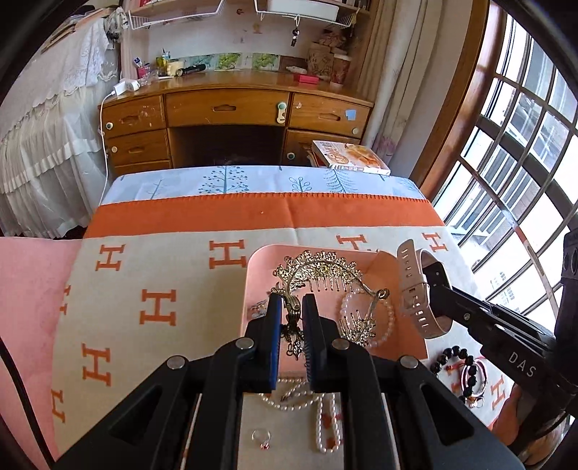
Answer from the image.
[request] How far do you reckon the pink tray at pixel column 253, row 278 is from the wooden desk at pixel column 231, row 118? Reply in plain English.
[reply] I get 76.8 cm.
[request] How far is the H-pattern blanket at pixel column 155, row 303 located from the spot at column 266, row 185? Reply in plain English.
[reply] ~25.3 cm
[request] Which has the larger distance to the camera, the pink tray at pixel column 253, row 278 or the wooden desk at pixel column 231, row 118? Reply in plain English.
[reply] The farther one is the wooden desk.
[request] What is the distance between the camera and the spot at column 320, row 108? Reply in plain English.
[reply] It's 74.7 cm away.
[request] Between the spot at column 432, row 266 and the H-pattern blanket at pixel column 155, row 303, which is at greater depth? Reply in plain English.
[reply] I think the H-pattern blanket at pixel column 155, row 303.
